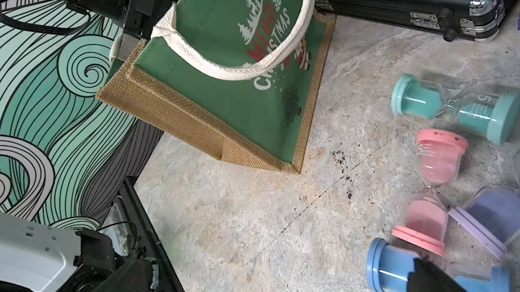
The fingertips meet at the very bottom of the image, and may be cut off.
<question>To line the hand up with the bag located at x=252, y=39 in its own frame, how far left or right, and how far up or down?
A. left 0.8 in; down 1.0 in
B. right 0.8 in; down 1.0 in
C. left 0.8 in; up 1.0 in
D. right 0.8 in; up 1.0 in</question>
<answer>C. left 0.8 in; up 1.0 in</answer>
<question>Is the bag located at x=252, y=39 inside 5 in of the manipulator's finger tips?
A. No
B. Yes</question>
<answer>A. No</answer>
